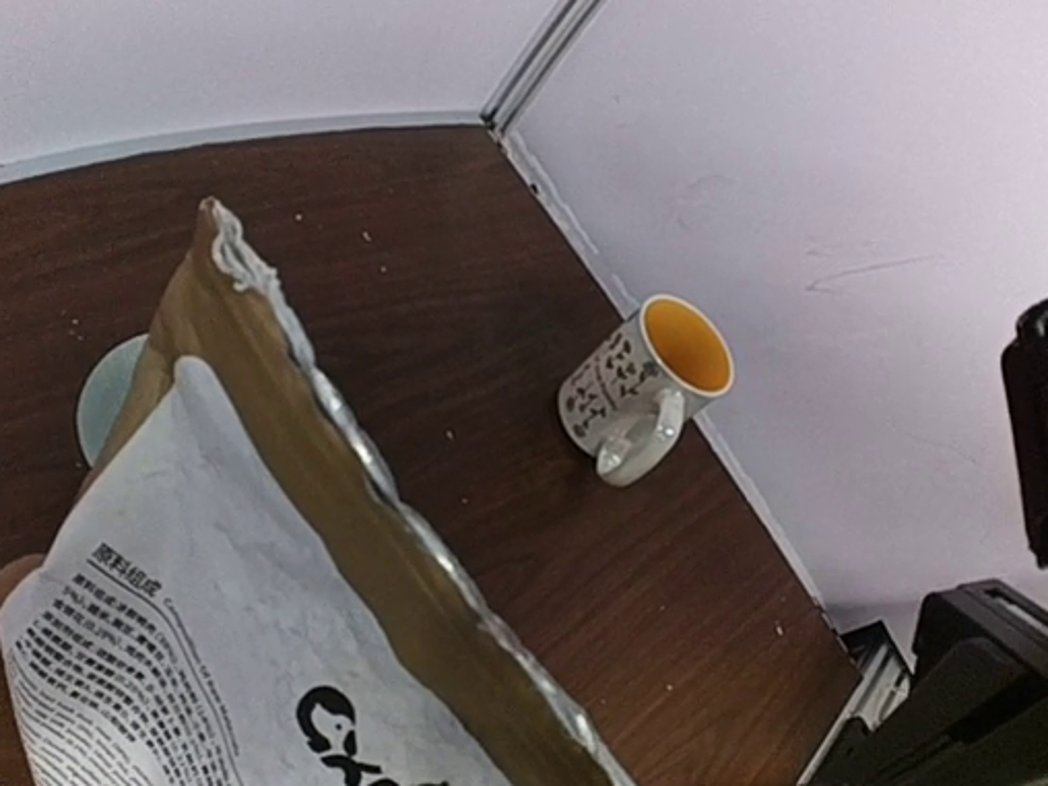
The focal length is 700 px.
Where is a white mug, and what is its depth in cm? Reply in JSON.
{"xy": [661, 368], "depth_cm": 46.9}
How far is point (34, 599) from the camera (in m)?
0.126
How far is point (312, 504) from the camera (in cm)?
12.0
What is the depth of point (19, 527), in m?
0.281
